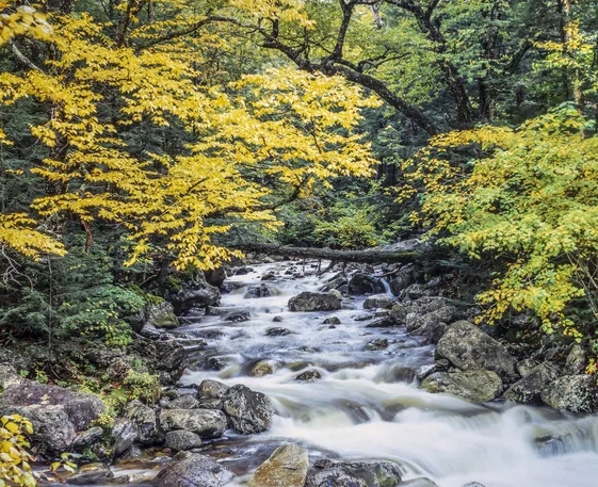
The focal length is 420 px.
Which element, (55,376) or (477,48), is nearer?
(55,376)

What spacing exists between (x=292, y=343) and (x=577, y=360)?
6501mm

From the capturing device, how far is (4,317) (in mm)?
6809

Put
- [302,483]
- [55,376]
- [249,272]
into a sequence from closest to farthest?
[302,483] < [55,376] < [249,272]

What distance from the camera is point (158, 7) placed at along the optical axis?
12118mm

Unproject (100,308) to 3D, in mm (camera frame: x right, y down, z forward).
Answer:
(-3791, 1241, 8095)

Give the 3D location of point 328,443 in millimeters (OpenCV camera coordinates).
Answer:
(490, 3295, 7042)

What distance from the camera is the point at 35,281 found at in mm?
7556

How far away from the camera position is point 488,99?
12.9 meters

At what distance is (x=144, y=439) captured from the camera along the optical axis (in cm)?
634

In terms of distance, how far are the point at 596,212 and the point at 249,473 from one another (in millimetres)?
6294

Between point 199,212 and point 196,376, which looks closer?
point 199,212

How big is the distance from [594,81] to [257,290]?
43.0 feet

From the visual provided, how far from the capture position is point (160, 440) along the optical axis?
21.1 ft

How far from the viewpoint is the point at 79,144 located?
6726 millimetres

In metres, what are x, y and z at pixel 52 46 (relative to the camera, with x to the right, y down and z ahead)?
(-4.15, -3.32, 7.06)

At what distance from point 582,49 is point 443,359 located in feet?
22.2

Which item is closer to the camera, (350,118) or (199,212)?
(350,118)

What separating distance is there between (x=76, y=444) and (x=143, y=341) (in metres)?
4.18

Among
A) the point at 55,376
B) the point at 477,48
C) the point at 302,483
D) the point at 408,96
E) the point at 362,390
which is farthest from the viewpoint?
the point at 408,96

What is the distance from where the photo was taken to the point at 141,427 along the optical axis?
642 centimetres

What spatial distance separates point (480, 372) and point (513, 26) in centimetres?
1006

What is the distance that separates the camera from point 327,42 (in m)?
12.6
